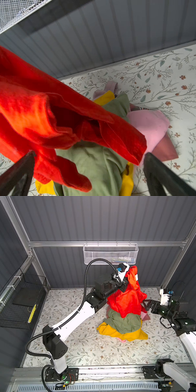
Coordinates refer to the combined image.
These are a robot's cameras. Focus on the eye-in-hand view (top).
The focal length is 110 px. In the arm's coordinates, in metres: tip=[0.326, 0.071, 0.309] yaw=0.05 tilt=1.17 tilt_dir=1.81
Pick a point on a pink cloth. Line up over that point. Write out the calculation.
Pink cloth: pixel (150, 125)
Spot straight below the gripper: (126, 174)
Gap right in the picture ≈ 0.081 m
Gap up in the picture ≈ 0.106 m
Picture right, in the arm's axes = (cos(yaw), sin(yaw)) = (cos(0.05), sin(0.05)) = (0.999, 0.050)
Picture up, in the arm's axes = (-sin(yaw), cos(yaw)) = (-0.050, 0.999)
Move = gap right × picture right + gap up × picture up = 0.081 × (0.999, 0.050) + 0.106 × (-0.050, 0.999) = (0.076, 0.110) m
New position = tip + move = (0.326, 0.071) + (0.076, 0.110) = (0.402, 0.181) m
Distance to move = √(0.076² + 0.110²) = 0.134 m
Already lined up (within 0.02 m)? 0.134 ≥ 0.02, so no
